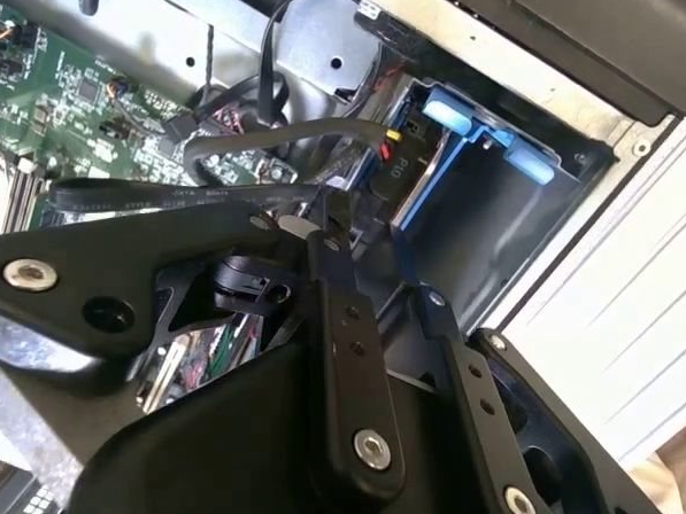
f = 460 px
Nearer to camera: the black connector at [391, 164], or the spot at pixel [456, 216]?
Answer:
The black connector at [391, 164].
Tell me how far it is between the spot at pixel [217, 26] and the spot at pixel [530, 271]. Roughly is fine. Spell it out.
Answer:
Sixteen centimetres.
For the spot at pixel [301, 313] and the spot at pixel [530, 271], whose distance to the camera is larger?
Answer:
The spot at pixel [530, 271].
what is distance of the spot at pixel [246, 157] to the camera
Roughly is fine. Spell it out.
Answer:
Thirty centimetres.
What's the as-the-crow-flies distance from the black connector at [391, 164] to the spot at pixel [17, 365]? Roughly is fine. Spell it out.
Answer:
Twelve centimetres.
